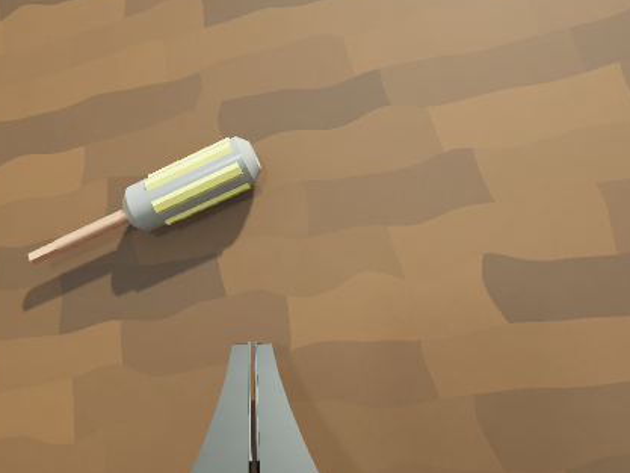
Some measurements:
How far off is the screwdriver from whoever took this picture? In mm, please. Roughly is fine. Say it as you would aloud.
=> one hundred thirty-eight millimetres
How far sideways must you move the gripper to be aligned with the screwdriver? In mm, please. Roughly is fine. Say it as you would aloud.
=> left: twenty-three millimetres
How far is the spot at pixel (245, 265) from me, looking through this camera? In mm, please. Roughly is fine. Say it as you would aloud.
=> one hundred forty-three millimetres
